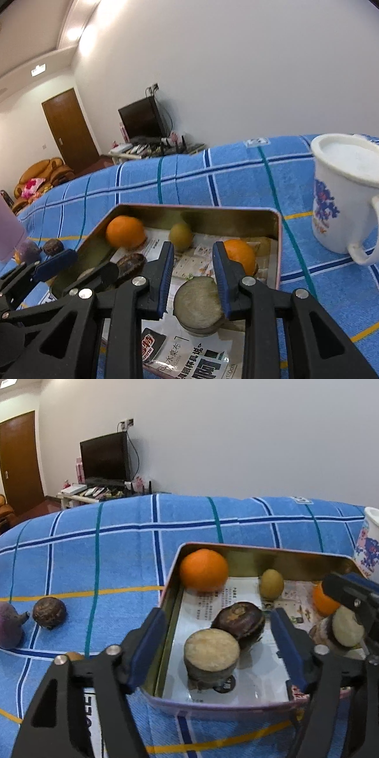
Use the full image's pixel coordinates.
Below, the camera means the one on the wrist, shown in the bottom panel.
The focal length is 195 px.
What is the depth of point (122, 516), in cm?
22.7
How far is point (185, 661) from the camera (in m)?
0.11
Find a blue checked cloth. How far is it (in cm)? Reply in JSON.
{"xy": [95, 551], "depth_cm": 20.7}
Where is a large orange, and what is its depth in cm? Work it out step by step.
Position in the image: (203, 570)
Edge pixels: (204, 548), (204, 593)
Size in the image = 593 - 548 = 45 px
Physical size ~ 4.2 cm
Depth = focal length * physical size / size in the image = 195 * 4.2 / 45 = 18.2 cm
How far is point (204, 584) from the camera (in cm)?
17.7
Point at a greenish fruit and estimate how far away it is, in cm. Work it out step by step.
Position in the image: (272, 584)
Edge pixels: (271, 569), (271, 601)
Size in the image = 601 - 569 = 32 px
Physical size ~ 3.4 cm
Depth = focal length * physical size / size in the image = 195 * 3.4 / 32 = 20.7 cm
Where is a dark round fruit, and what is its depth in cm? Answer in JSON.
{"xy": [241, 620], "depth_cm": 14.3}
